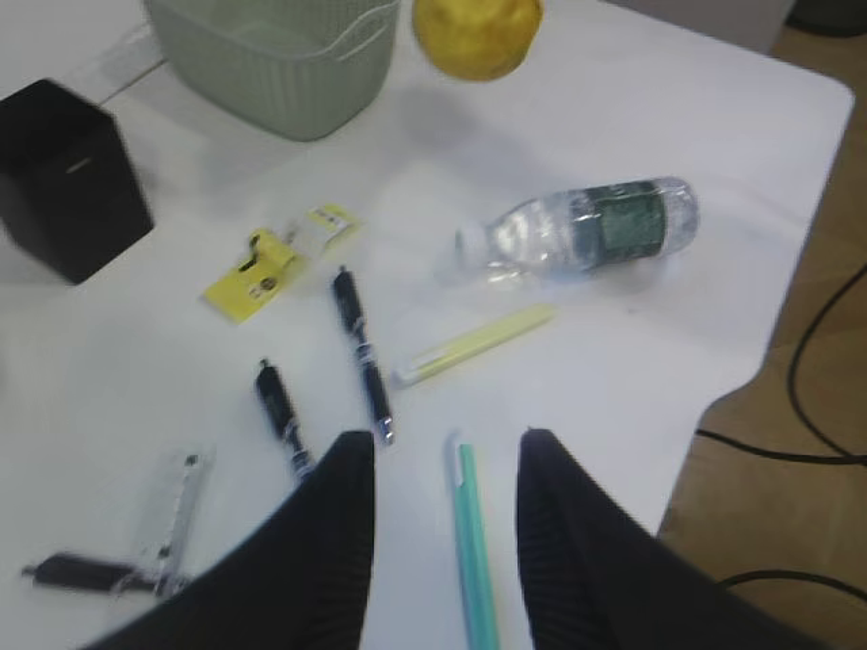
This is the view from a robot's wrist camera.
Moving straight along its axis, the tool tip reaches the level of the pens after 307mm.
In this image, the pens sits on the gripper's left.
